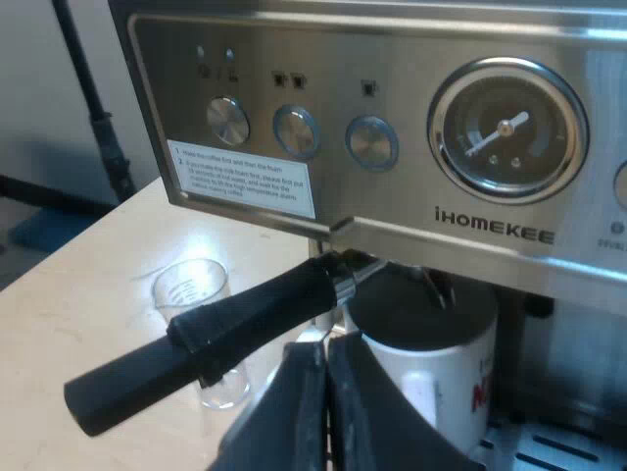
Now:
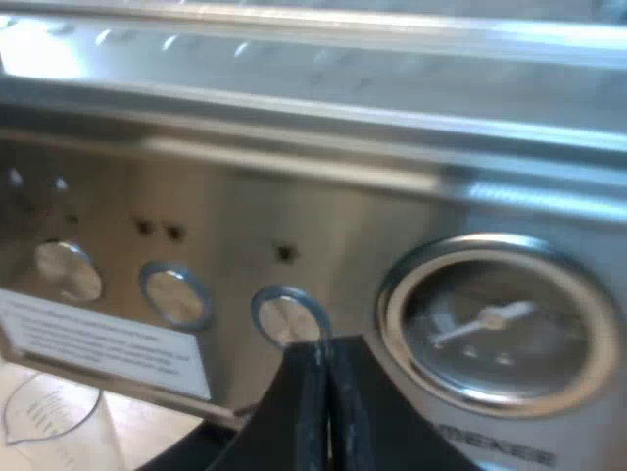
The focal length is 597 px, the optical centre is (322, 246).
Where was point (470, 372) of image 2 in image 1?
[493, 173]
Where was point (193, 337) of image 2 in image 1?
[306, 165]
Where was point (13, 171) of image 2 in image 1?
[199, 47]
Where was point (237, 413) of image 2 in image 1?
[332, 228]
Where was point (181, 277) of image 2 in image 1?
[301, 116]
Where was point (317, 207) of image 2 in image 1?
[390, 50]
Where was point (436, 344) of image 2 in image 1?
[469, 154]
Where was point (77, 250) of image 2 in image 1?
[235, 103]
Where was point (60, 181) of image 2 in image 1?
[229, 51]
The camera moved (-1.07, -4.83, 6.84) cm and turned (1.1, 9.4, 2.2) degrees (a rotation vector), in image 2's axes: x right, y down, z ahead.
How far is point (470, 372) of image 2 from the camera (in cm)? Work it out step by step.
Match in image 1: (493, 173)
Lens distortion: small
With the camera's turn undone = (493, 173) rotated by (-1.1, -9.4, -2.2) degrees = (388, 182)
Shift in y = 182 - 372 = -190 px
Pixels from centre = 182 - 246 = -64 px
Depth = (focal length * move down - pixels from centre * move ahead) / shift = (597 * (-4.83) - (-64) * 6.84) / (-190) = (-2883.51 - (-437.76)) / (-190) = -2445.75 / (-190) = 12.9 cm
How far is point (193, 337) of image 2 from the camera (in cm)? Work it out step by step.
Match in image 1: (306, 165)
Lens distortion: small
With the camera's turn undone = (306, 165) rotated by (-1.1, -9.4, -2.2) degrees = (204, 178)
Shift in y = 178 - 337 = -159 px
Pixels from centre = 178 - 246 = -68 px
Depth = (focal length * move down - pixels from centre * move ahead) / shift = (597 * (-4.83) - (-68) * 6.84) / (-159) = (-2883.51 - (-465.12)) / (-159) = -2418.39 / (-159) = 15.2 cm
